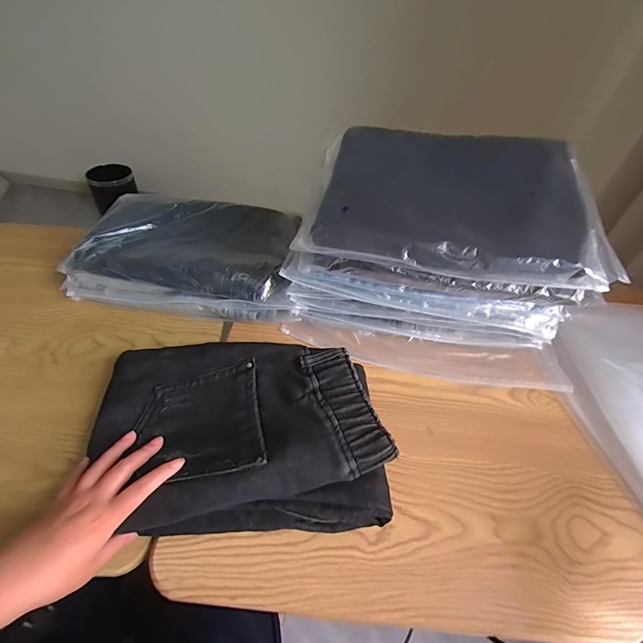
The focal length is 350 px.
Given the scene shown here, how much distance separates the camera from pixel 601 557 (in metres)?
0.391

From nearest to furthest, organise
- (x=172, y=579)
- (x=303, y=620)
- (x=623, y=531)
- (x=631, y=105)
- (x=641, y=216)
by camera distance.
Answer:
(x=172, y=579) → (x=623, y=531) → (x=303, y=620) → (x=641, y=216) → (x=631, y=105)

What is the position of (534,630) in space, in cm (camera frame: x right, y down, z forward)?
(20.8, 30.2, 34.3)

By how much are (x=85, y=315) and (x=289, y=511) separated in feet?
1.489

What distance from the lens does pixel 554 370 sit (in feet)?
1.761

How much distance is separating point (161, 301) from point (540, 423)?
0.600 m

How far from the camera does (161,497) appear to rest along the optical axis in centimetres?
34.1

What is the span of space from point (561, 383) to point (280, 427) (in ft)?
1.364

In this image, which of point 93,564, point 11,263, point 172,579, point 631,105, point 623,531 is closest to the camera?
point 93,564

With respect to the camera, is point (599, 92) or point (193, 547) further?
point (599, 92)

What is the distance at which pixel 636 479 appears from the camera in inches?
17.61

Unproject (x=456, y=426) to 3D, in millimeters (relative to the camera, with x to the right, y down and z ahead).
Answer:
(187, 145, 483)

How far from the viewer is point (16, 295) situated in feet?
1.956

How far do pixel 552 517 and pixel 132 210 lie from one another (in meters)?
0.772

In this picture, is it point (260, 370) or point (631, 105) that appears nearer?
point (260, 370)

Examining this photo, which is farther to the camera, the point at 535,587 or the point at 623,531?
the point at 623,531

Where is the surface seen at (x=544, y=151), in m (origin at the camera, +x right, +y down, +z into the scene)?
(0.290, -0.221, 0.457)

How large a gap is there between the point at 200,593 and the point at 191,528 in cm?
5.8

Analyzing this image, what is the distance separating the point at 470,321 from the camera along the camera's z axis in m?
0.506

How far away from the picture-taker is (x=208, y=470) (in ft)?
1.159

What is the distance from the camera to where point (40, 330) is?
1.779 feet

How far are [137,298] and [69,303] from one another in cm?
12.6

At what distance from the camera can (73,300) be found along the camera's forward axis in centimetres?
58.5
